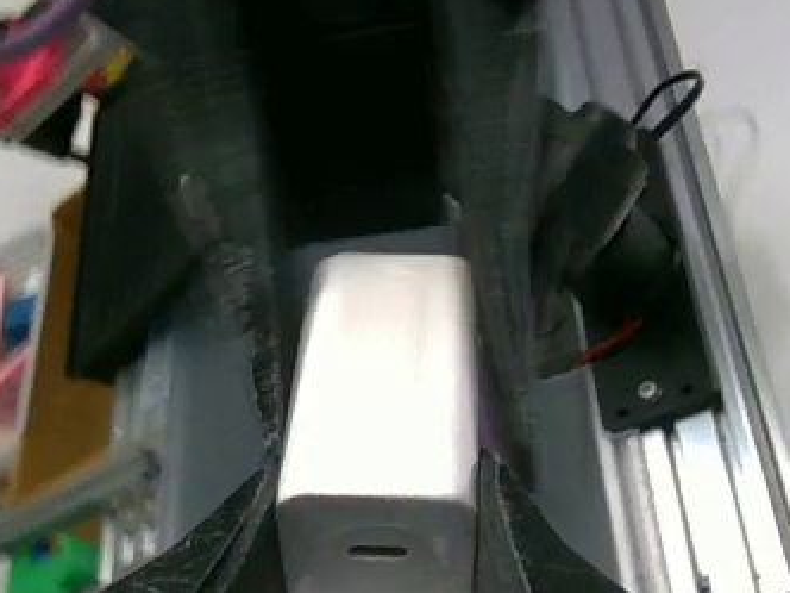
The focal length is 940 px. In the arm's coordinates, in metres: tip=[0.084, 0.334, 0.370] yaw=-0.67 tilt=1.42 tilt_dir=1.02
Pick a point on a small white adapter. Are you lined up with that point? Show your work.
Small white adapter: at (381, 451)
Spot straight below the gripper: (379, 480)
Gap right in the image ≈ 0.010 m
Gap up in the image ≈ -0.001 m
Image right, in the arm's axes = (cos(yaw), sin(yaw)) = (cos(-0.67), sin(-0.67)) = (0.784, -0.621)
Image up, in the arm's axes = (-sin(yaw), cos(yaw)) = (0.621, 0.784)
Move = gap right · image right + gap up · image up = 0.010 · (0.784, -0.621) + (-0.001) · (0.621, 0.784) = (0.007, -0.007) m
Target = tip + move = (0.084, 0.334) + (0.007, -0.007) = (0.091, 0.327) m
Length of the move = √(0.007² + (-0.007)²) = 0.010 m
Lined up (within 0.02 m)? 0.010 < 0.02, so yes
